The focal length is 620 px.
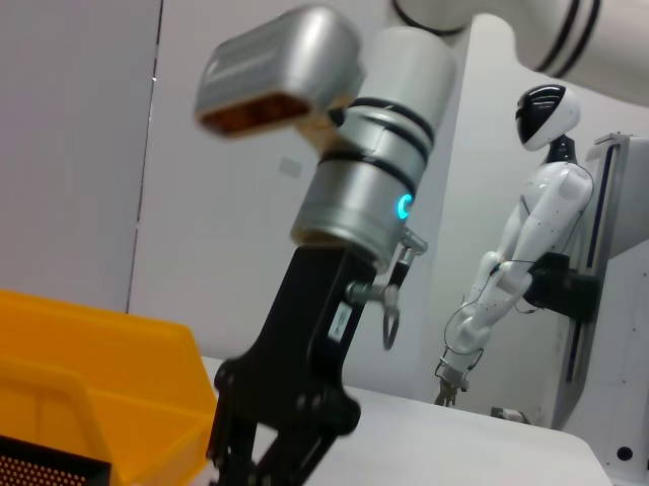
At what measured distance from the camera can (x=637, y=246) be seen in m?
1.825

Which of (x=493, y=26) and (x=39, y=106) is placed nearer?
(x=39, y=106)

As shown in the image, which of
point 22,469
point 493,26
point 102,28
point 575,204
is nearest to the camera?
point 22,469

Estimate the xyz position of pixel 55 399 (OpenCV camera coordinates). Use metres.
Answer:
(-0.143, 0.084, 0.339)

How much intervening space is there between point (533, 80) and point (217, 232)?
185.5 cm

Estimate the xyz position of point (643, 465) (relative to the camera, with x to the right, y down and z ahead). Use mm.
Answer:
(999, 675, 1911)

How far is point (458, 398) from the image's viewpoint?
2455mm

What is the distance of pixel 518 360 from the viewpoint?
2401mm

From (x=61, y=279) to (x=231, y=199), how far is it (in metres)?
0.257

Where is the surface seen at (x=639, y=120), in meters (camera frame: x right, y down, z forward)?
(1.169, -0.456, 2.272)

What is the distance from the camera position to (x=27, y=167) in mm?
804

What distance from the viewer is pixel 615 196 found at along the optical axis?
6.065 ft

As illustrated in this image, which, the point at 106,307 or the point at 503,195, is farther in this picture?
the point at 503,195

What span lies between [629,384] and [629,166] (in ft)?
2.123

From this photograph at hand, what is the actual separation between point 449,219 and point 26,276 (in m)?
1.879

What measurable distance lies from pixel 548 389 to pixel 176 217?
61.73 inches

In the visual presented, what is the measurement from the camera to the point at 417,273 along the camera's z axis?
79.2cm

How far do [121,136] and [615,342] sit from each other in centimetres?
160.4

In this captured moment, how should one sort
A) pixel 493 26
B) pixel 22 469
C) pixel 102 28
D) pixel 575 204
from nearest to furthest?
pixel 22 469 → pixel 102 28 → pixel 575 204 → pixel 493 26

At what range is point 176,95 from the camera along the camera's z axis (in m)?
0.823

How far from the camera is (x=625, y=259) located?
6.026 ft

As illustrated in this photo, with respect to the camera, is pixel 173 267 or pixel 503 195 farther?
pixel 503 195

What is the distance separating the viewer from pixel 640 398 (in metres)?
1.860
